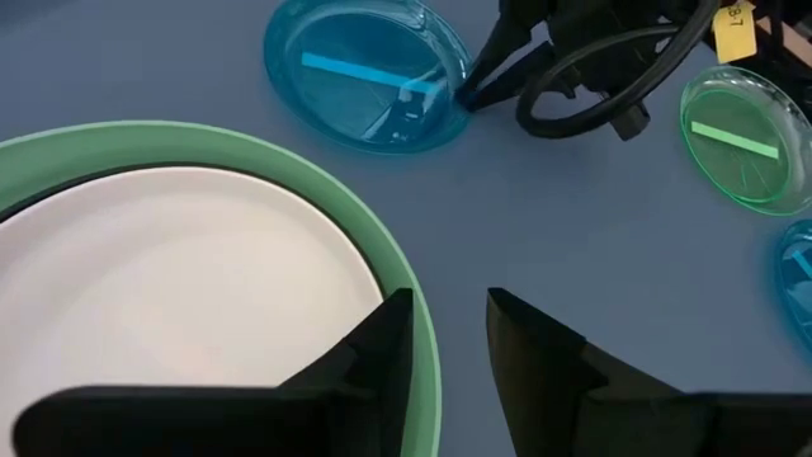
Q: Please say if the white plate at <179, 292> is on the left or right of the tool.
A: Left, I think.
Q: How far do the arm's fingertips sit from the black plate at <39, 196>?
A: Something like 201 mm.
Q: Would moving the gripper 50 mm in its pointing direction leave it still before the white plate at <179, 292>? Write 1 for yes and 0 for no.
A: 1
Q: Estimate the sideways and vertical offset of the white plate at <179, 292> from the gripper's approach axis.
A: Go 131 mm left and 47 mm down.
